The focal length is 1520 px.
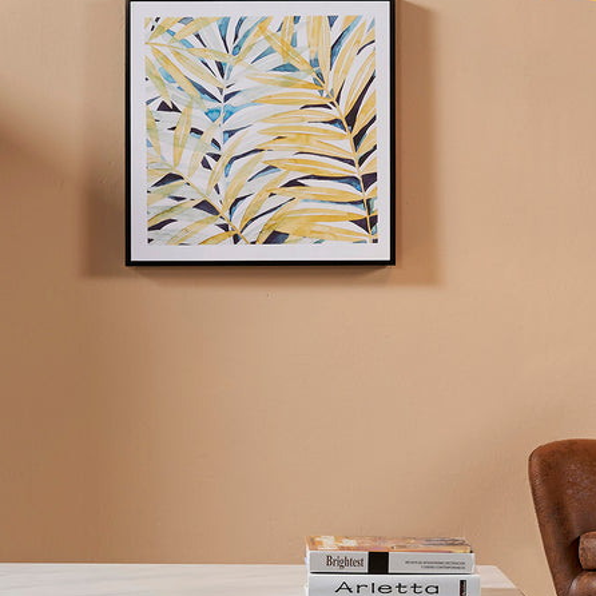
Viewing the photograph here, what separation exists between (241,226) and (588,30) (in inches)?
37.3

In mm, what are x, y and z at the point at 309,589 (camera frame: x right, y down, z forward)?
(17, 458, 2395)

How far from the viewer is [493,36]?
12.0 ft

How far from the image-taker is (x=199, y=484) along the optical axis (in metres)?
3.61

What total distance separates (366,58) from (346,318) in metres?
0.62

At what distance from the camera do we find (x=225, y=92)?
11.8ft

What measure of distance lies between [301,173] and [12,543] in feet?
3.64

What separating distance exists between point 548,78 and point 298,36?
602 mm

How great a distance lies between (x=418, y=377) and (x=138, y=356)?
67 centimetres

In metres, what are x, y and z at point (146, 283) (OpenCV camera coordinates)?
(-0.36, -0.03, 3.60)

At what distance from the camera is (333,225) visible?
362cm

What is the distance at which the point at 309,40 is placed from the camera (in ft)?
11.8

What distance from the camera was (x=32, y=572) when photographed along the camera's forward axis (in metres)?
2.64

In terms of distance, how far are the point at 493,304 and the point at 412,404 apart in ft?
1.01

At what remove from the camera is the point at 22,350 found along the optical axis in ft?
11.7

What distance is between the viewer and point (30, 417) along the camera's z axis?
358cm

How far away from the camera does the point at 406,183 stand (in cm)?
365

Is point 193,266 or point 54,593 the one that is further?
point 193,266

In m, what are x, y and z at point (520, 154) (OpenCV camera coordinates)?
(0.53, -0.34, 3.66)

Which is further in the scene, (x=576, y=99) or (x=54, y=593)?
(x=576, y=99)
